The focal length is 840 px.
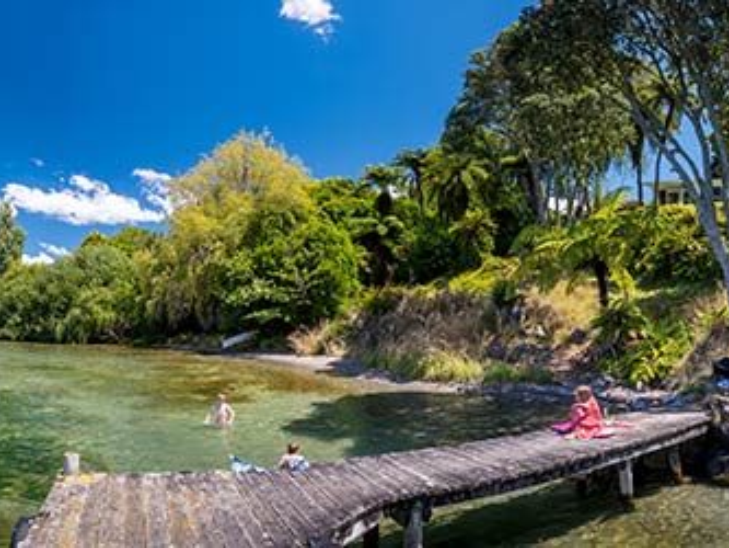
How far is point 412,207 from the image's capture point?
5053cm

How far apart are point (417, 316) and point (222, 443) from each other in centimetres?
1854

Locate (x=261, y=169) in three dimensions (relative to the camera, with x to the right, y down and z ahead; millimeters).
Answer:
(-6322, -6187, 49475)

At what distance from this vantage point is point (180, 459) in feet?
54.0

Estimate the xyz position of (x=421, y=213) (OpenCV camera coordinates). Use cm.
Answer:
(306, -355, 5028)

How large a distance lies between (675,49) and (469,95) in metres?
22.9

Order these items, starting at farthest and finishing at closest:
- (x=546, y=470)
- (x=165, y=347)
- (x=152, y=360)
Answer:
(x=165, y=347) > (x=152, y=360) > (x=546, y=470)

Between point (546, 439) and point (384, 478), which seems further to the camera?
point (546, 439)

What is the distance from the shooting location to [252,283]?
4405 centimetres

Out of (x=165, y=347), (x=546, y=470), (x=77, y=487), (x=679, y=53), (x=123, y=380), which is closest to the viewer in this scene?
(x=77, y=487)

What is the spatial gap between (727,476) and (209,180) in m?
40.0

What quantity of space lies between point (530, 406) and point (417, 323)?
12.6 m

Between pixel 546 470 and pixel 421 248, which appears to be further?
pixel 421 248

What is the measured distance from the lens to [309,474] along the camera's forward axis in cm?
1199

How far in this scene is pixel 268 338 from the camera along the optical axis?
44.1m

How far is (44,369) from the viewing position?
35.5 metres

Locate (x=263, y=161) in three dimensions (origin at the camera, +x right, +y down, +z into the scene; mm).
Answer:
(-6197, -6712, 49524)

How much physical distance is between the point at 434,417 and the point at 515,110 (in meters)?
20.8

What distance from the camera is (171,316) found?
50.2 m

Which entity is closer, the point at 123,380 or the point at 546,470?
the point at 546,470

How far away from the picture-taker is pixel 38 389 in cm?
2791

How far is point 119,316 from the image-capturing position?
181 feet

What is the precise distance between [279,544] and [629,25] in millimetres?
19311
